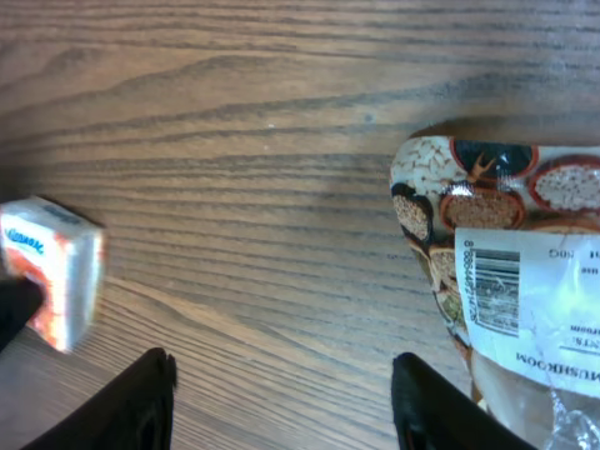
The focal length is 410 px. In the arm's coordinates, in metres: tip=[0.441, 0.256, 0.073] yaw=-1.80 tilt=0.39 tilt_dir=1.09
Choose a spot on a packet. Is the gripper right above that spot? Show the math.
Packet: pixel (50, 241)
Going straight down, the gripper lands at: (364, 252)
Error right in the image ≈ -0.151 m
Error up in the image ≈ -0.010 m, after correcting for the viewing angle (in raw pixels, the point is above the landing spot)
Image right, in the arm's axes = (cos(yaw), sin(yaw)) = (cos(-1.80), sin(-1.80)) = (-0.227, -0.974)
Image up, in the arm's axes = (-sin(yaw), cos(yaw)) = (0.974, -0.227)
Move = error right × image right + error up × image up = -0.151 × (-0.227, -0.974) + (-0.010) × (0.974, -0.227) = (0.025, 0.149) m
New position = tip + move = (0.441, 0.256) + (0.025, 0.149) = (0.466, 0.405) m
Distance to move = √(0.025² + 0.149²) = 0.151 m
Lined up (within 0.02 m)? 0.151 ≥ 0.02, so no
